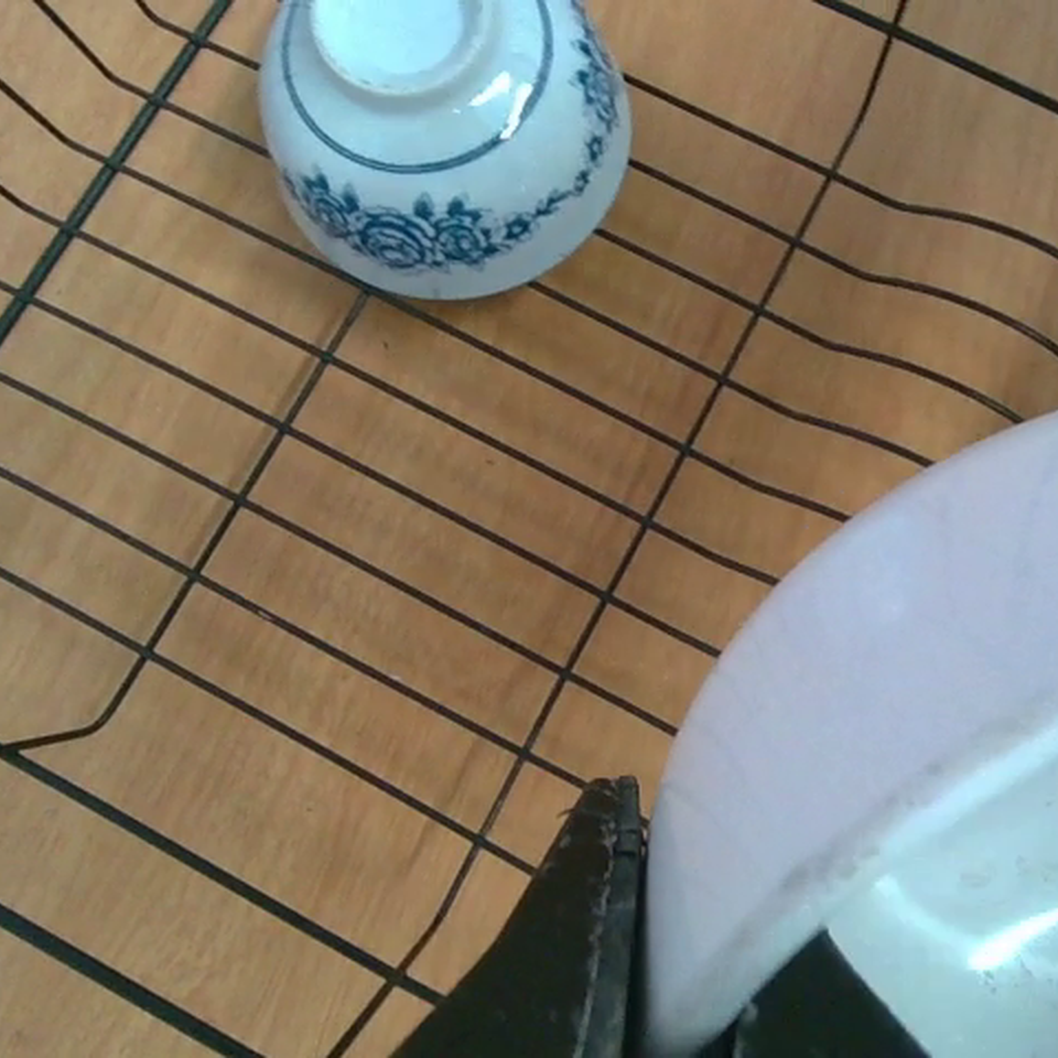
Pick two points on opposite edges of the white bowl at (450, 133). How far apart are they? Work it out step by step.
Physical span ≈ 10.6 cm
Edges: (270, 149), (629, 149)
Span in pixels = 629 - 270 = 359 px
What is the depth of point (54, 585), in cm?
28.4
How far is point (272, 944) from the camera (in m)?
0.267
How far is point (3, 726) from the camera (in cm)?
27.7
